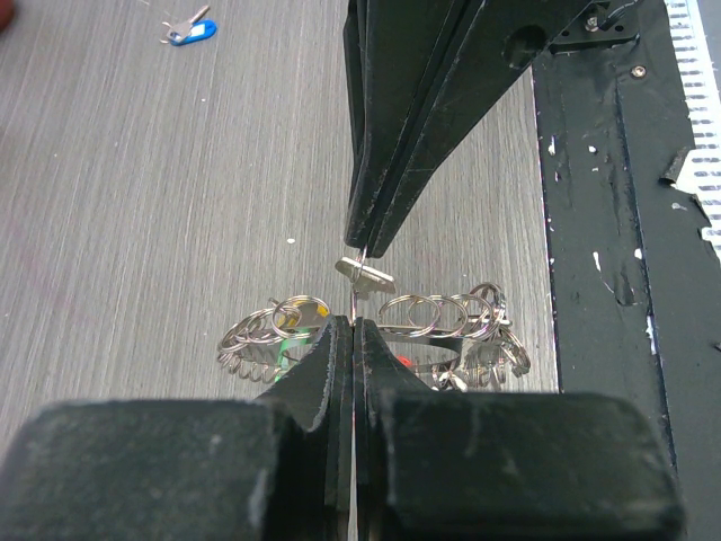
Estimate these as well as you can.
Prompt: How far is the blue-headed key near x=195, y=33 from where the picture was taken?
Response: about 17.0 in

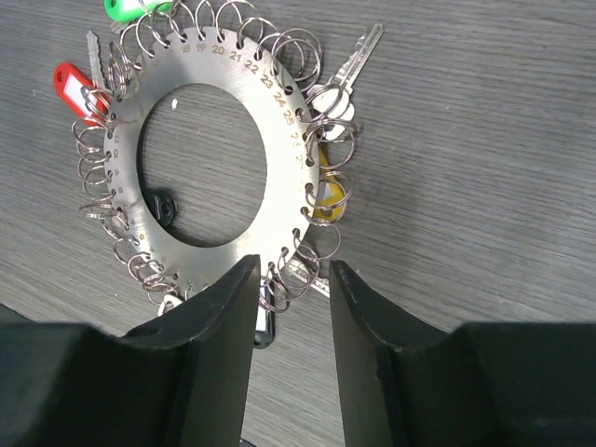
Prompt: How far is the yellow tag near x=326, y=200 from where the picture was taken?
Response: about 6.9 in

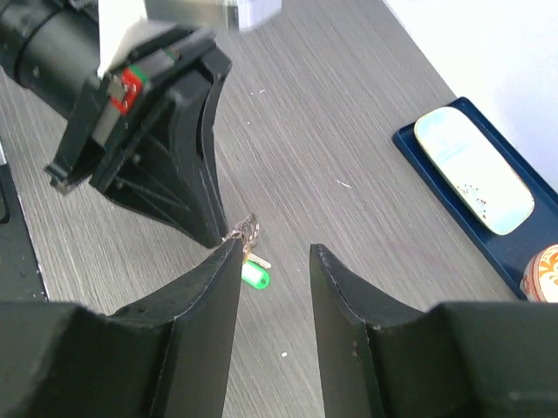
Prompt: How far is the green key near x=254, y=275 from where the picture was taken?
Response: about 15.4 in

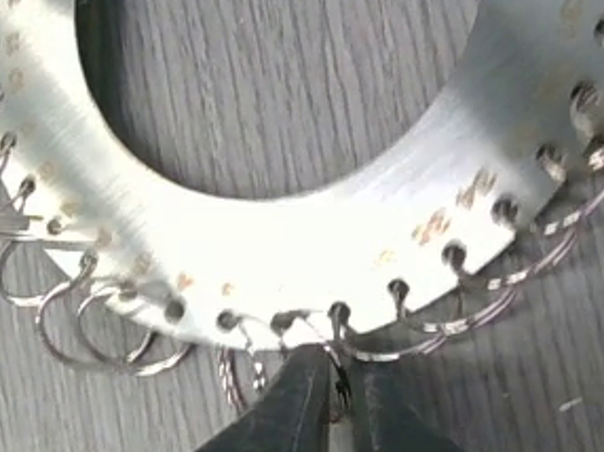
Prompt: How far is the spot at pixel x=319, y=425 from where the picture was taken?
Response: about 4.1 in

